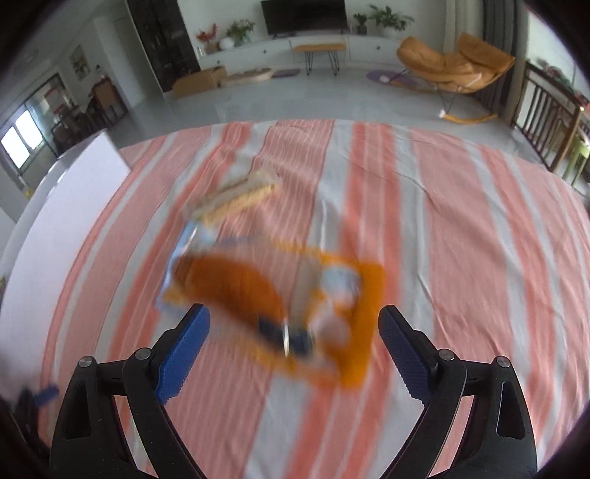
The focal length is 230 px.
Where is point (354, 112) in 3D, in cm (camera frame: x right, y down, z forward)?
(40.0, -84.5, 123.2)

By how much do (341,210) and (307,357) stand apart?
118mm

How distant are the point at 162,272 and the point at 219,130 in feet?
0.756

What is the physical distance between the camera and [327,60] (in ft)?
5.429

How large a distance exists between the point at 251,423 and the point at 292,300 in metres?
0.090

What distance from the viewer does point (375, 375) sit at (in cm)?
11.7

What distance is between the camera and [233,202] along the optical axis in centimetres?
19.5

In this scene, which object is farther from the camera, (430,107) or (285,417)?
(430,107)

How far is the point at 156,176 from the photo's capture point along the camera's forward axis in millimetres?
273

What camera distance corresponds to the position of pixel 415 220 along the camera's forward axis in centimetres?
17.0

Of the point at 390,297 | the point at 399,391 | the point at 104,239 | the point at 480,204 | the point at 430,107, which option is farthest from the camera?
the point at 430,107

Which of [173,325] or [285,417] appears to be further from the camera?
[173,325]

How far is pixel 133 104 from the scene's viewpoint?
2.562 m

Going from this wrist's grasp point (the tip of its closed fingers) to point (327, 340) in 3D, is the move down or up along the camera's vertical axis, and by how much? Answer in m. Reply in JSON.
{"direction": "down", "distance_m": 0.023}

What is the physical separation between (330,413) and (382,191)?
183mm

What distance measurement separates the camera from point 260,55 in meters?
1.755

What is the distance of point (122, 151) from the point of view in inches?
14.69

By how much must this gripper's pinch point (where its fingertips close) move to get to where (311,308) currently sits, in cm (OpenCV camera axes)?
(1.1, 0.4, 1.2)

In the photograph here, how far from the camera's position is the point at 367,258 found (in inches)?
6.23

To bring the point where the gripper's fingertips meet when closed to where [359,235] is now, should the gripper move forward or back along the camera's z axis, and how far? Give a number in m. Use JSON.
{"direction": "forward", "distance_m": 0.041}

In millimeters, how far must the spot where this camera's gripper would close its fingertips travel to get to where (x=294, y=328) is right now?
17

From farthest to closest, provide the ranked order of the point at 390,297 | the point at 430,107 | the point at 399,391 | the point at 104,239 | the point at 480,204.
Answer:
the point at 430,107, the point at 104,239, the point at 480,204, the point at 390,297, the point at 399,391

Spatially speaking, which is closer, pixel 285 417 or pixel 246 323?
pixel 285 417

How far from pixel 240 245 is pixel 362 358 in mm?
126

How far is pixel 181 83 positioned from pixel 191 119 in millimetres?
971

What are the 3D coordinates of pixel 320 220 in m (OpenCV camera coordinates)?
(0.023, -0.020, 0.183)

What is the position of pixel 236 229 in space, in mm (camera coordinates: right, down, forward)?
(-48, -14, 193)
